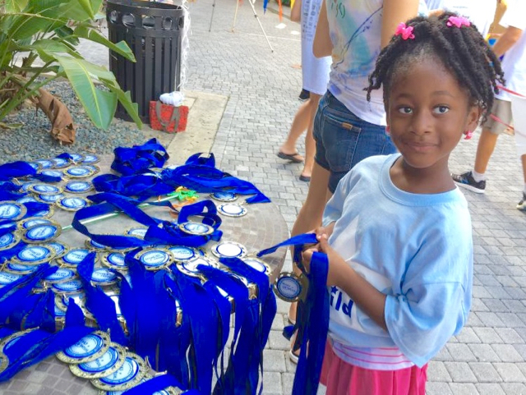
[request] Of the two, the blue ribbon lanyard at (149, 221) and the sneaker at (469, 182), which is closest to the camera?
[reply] the blue ribbon lanyard
